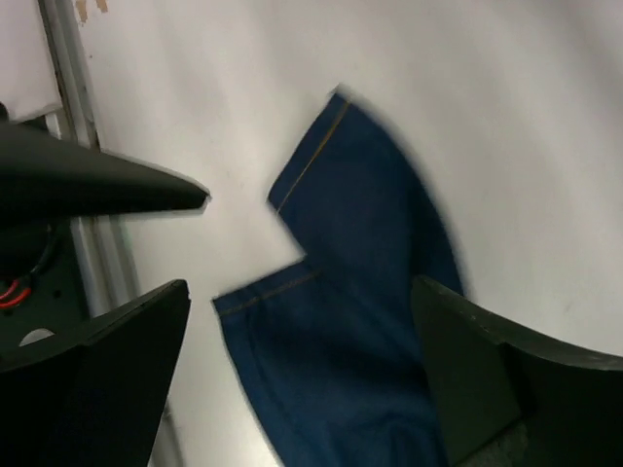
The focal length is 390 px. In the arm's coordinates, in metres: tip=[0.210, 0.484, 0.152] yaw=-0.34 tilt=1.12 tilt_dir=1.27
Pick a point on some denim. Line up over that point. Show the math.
Denim: pixel (323, 344)
Where the gripper would land: (320, 306)
Gap right in the picture: about 0.002 m
Gap up in the picture: about -0.026 m
Picture right, in the arm's axes = (cos(yaw), sin(yaw)) = (cos(-0.34), sin(-0.34)) = (0.943, -0.333)
Picture up, in the arm's axes = (-sin(yaw), cos(yaw)) = (0.333, 0.943)
Move = gap right * picture right + gap up * picture up = 0.002 * (0.943, -0.333) + (-0.026) * (0.333, 0.943) = (-0.007, -0.025) m
Goal = tip + move = (0.210, 0.484) + (-0.007, -0.025) = (0.203, 0.459) m
Distance to move = sqrt((-0.007)^2 + (-0.025)^2) = 0.026 m
Lined up before the move (within 0.02 m)? 0.026 >= 0.02, so no
